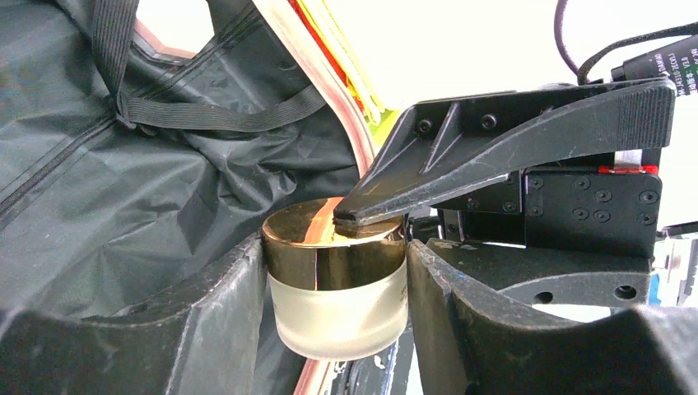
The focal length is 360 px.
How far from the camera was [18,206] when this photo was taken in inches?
8.49

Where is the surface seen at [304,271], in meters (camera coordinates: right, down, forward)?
(-0.013, 0.024, 0.119)

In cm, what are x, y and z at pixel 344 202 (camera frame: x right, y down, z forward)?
(0.1, 0.1, 13.6)

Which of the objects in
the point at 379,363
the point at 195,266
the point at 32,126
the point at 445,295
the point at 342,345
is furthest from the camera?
the point at 379,363

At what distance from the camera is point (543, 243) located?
0.562ft

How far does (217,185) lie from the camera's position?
0.32m

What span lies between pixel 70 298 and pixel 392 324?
0.20 metres

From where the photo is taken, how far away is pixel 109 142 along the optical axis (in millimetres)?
258

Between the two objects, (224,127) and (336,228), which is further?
(224,127)

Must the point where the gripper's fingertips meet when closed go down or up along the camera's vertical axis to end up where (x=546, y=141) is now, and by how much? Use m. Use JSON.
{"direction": "up", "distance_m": 0.040}

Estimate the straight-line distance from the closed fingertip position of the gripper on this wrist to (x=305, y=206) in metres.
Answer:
0.02

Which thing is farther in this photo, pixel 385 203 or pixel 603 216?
pixel 603 216

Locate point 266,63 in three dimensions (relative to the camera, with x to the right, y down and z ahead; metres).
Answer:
(-0.069, -0.124, 0.321)

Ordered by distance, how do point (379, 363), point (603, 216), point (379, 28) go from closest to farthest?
point (603, 216)
point (379, 28)
point (379, 363)

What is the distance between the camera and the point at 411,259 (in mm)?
129

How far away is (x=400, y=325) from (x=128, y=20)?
257 mm

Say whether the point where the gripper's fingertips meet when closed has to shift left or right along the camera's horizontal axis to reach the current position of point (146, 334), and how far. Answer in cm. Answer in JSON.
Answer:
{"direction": "left", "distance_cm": 2.7}

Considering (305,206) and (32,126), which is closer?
(305,206)

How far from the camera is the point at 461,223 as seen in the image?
19.4 centimetres

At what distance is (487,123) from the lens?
15.8cm

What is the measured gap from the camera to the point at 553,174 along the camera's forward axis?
0.16m

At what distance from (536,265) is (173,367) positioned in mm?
152

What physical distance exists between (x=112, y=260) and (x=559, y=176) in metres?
0.26

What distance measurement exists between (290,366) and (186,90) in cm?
23.1

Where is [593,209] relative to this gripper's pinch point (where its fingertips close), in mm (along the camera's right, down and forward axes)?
(113, -14, 5)

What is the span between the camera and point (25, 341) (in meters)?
0.04

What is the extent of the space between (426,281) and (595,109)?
0.285 feet
